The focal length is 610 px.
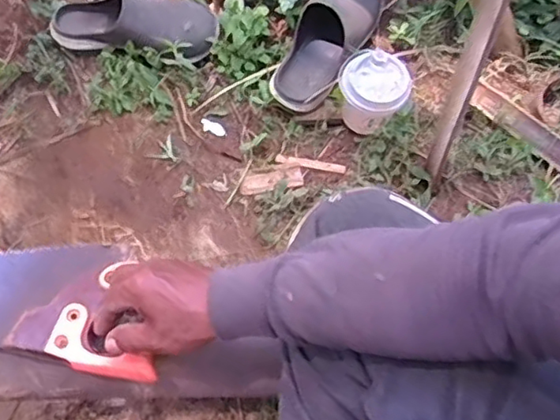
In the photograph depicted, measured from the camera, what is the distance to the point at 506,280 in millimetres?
406

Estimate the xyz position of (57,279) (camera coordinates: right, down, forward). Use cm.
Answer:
(-21.7, 6.7, 58.8)

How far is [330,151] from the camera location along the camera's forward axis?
0.89 meters

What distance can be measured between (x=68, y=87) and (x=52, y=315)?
477 mm

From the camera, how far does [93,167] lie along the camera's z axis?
2.908 feet

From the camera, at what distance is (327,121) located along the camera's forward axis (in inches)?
34.98

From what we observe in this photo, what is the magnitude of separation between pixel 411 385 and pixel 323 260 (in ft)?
0.41

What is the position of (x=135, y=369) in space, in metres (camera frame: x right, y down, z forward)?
(-0.135, 0.148, 0.571)

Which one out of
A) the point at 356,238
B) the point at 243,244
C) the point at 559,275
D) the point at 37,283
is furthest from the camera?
the point at 243,244

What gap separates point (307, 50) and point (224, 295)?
1.724 ft

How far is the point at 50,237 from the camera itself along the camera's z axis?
2.750ft

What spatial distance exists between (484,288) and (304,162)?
19.17 inches

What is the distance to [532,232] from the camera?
0.41 meters

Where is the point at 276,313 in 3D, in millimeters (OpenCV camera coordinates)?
(-3, 79, 473)

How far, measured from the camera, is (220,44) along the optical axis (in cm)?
91.1

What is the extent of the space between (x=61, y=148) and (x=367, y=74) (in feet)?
1.52

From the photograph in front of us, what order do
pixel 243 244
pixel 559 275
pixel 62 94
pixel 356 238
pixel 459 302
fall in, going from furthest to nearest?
pixel 62 94 > pixel 243 244 > pixel 356 238 > pixel 459 302 > pixel 559 275

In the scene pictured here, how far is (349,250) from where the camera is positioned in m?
0.48

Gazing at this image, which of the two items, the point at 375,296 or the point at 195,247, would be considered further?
the point at 195,247

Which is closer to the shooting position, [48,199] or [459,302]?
[459,302]

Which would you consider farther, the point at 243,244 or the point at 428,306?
the point at 243,244

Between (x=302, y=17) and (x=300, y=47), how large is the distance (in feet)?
0.15

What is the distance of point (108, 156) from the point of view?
894 mm
